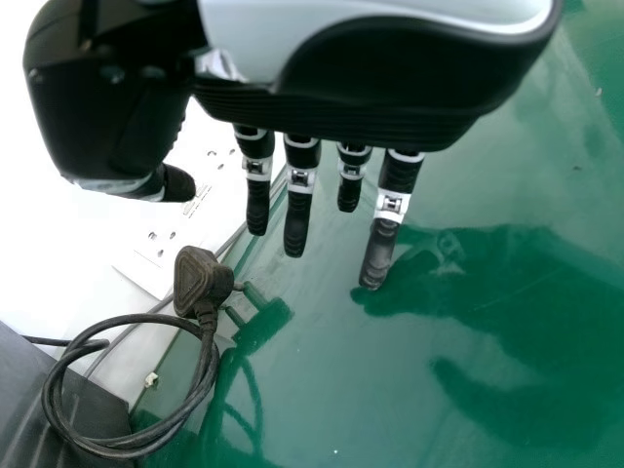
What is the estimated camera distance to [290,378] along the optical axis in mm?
126

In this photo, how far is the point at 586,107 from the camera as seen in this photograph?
4.17 inches

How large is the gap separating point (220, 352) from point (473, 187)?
0.493 feet

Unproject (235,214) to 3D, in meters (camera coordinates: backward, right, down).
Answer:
(-0.324, -0.094, -0.012)

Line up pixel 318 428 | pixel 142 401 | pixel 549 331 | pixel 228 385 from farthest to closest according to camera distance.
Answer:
pixel 142 401, pixel 228 385, pixel 318 428, pixel 549 331

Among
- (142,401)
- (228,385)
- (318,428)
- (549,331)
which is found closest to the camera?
(549,331)

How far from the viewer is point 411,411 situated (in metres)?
0.082

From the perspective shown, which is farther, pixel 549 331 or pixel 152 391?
pixel 152 391

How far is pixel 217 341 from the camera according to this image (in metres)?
0.193

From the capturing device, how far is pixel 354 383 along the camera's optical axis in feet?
0.336

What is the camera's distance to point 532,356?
0.227ft

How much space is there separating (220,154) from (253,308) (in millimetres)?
235

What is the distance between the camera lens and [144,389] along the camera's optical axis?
0.227m

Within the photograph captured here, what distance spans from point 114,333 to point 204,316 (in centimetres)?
10.6

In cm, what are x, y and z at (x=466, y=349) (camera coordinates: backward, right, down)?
(-8.4, 3.1, 3.0)

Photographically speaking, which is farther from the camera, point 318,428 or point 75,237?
point 75,237

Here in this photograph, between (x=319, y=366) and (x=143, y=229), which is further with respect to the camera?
(x=143, y=229)

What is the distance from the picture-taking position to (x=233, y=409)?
13.7 centimetres

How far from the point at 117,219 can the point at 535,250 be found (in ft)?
1.008

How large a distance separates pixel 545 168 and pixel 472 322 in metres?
0.055

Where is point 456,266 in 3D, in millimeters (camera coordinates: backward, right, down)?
(-105, 35, 11)

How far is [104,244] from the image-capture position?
0.869ft

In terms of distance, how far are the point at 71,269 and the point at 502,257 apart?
0.295 meters
